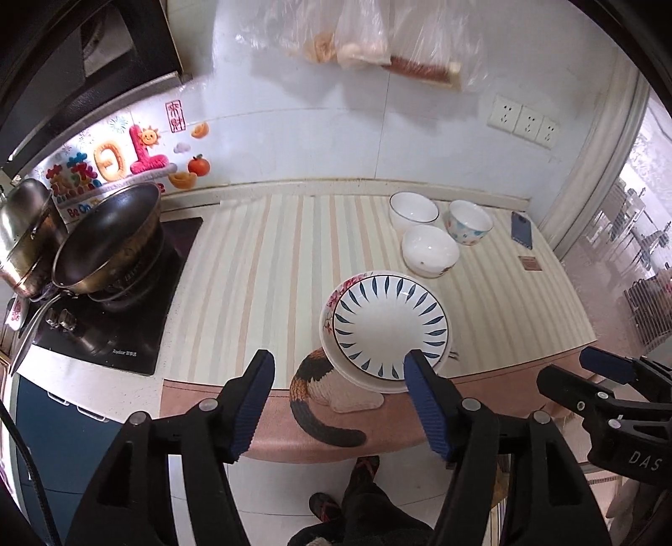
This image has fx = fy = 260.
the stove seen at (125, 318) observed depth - 38.4 centimeters.
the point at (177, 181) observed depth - 53.6 centimeters.
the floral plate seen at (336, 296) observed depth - 40.0 centimeters.
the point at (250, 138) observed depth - 48.6 centimeters.
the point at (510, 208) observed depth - 66.4 centimeters.
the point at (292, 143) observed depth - 50.9 centimeters.
